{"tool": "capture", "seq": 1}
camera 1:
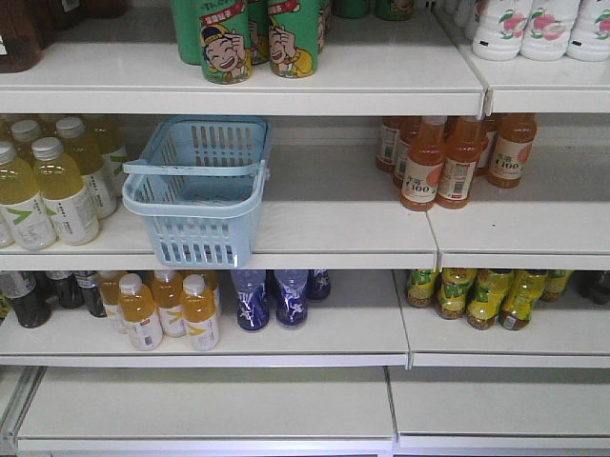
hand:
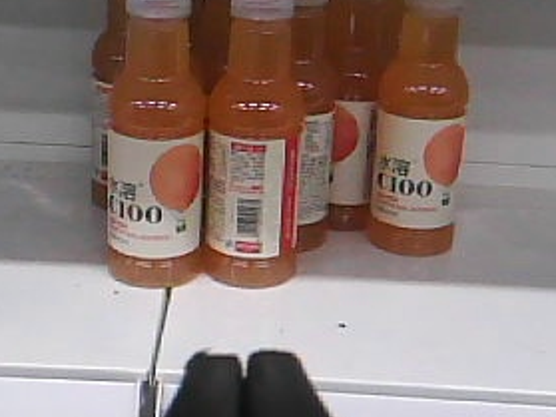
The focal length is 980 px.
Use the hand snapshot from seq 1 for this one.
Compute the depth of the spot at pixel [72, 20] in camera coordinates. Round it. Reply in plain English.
82 centimetres, roughly.
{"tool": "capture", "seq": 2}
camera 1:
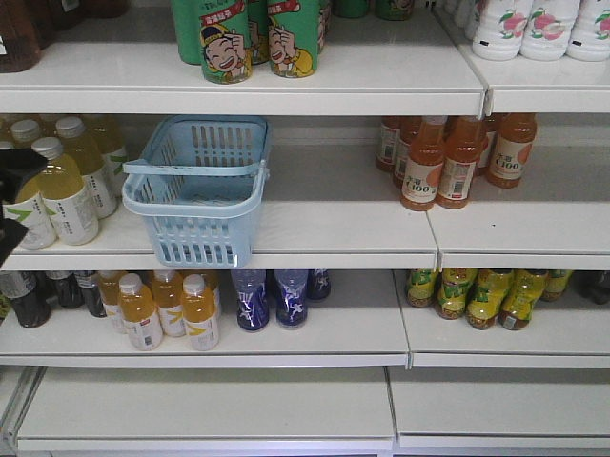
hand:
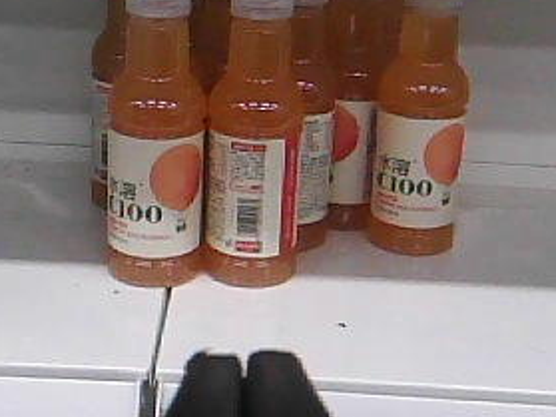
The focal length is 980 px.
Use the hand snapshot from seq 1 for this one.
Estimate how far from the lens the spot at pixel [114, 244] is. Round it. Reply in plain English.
Around 65 centimetres.
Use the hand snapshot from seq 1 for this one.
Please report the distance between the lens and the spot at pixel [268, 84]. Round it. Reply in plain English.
That's 62 centimetres.
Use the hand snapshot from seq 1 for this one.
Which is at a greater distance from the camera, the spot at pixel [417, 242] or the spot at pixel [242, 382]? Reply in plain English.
The spot at pixel [417, 242] is the farther one.
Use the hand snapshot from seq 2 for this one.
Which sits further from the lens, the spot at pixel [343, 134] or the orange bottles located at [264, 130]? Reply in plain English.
I'd go with the spot at pixel [343, 134].
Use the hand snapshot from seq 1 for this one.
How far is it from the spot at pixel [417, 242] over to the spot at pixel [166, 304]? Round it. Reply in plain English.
approx 20 centimetres
